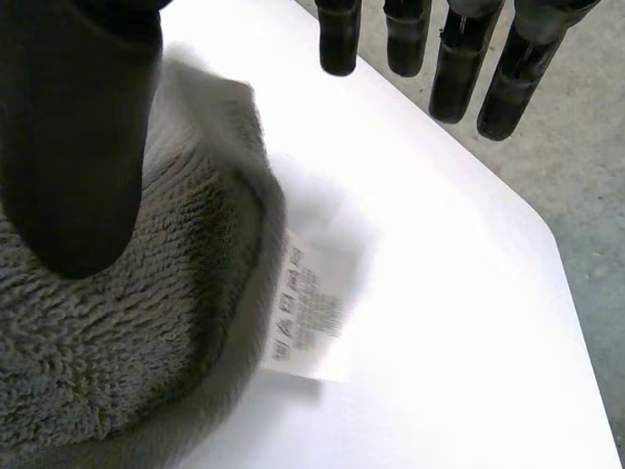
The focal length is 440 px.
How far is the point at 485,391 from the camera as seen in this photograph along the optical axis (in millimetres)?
237

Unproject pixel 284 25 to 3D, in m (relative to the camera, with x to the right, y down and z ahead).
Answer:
(-0.030, -0.225, 0.464)

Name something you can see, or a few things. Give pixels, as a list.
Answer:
- white label (310, 320)

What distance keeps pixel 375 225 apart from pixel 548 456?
0.16 meters

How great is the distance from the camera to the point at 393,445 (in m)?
0.17

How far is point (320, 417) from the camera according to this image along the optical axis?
164mm

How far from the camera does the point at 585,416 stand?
0.30 m

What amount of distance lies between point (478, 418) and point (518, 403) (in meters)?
0.05

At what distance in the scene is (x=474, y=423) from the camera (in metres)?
0.21

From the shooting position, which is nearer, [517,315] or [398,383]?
[398,383]

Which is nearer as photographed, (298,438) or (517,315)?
(298,438)

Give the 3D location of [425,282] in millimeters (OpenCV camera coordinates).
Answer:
(71, 30, 273)

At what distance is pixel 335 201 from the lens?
10.99 inches

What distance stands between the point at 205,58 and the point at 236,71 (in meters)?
0.03

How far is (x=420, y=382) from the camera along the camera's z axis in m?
0.21

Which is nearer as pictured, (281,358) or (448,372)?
(281,358)

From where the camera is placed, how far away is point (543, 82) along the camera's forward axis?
0.52 metres

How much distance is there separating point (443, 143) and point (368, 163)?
22.0 centimetres
